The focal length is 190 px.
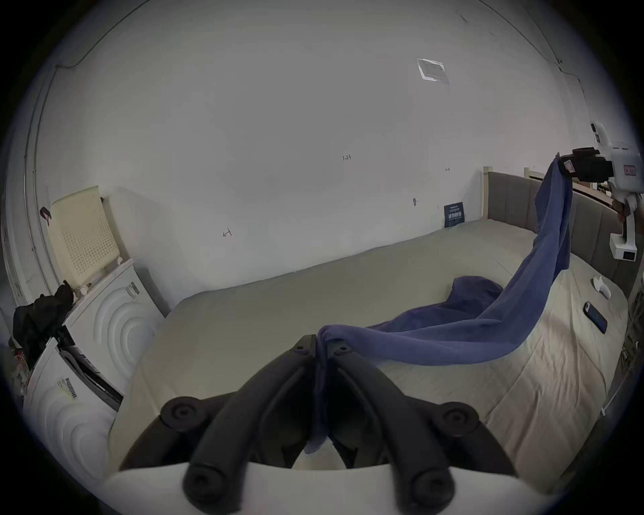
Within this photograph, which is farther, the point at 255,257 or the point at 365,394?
the point at 255,257

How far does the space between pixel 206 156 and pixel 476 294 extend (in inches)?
45.86

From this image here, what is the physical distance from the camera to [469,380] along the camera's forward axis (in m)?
0.263

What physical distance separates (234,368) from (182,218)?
760 millimetres

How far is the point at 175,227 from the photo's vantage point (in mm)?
786

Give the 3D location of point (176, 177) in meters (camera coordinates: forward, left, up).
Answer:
(0.689, 0.707, 0.389)

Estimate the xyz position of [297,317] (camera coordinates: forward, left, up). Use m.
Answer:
(0.606, 0.084, -0.194)

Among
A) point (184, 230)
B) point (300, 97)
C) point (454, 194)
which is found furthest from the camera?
point (454, 194)

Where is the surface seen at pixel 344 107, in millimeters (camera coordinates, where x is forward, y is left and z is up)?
(688, -99, 686)

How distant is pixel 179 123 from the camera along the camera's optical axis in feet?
1.900

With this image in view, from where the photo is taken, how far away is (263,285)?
0.847 meters

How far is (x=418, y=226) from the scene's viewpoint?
0.982 meters

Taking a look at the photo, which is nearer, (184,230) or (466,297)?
(466,297)

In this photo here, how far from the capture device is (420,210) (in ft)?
3.106

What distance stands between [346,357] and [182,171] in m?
1.015

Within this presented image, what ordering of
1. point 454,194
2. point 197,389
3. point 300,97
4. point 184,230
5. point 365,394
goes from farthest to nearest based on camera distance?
point 454,194 → point 184,230 → point 300,97 → point 197,389 → point 365,394

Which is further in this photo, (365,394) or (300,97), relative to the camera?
(300,97)

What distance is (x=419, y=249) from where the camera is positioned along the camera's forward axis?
818 mm

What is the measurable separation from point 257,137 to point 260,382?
35.28 inches

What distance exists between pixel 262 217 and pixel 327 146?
1.447ft

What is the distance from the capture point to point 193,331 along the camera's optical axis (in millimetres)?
608

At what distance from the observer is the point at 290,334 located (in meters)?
0.536

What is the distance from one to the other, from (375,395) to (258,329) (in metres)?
0.604
